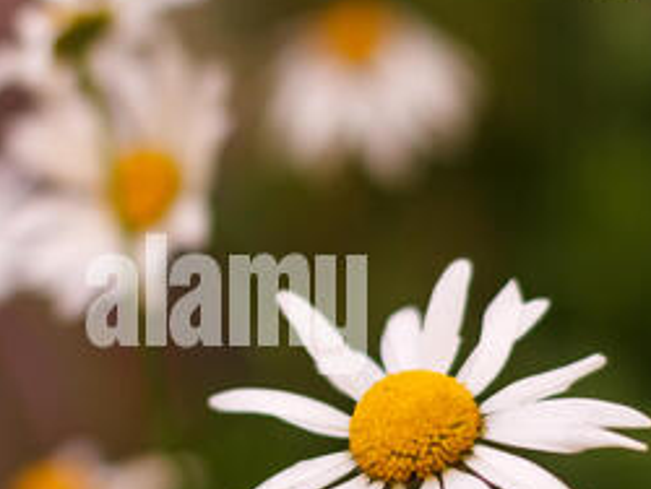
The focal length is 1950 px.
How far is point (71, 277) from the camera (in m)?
0.240
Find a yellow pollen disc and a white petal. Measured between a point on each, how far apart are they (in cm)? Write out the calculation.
Yellow pollen disc: at (412, 425), depth ≈ 18.1 cm
White petal: at (553, 435), depth ≈ 17.7 cm
Difference in the image plane ≈ 1.2 cm
Depth difference = 18.1 - 17.7 = 0.4 cm
Total distance = √(difference in the image plane² + depth difference²) = √(1.2² + 0.4²) = 1.3 cm
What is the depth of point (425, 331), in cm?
19.5
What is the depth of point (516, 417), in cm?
18.2
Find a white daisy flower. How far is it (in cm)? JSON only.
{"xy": [425, 433], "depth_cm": 18.1}
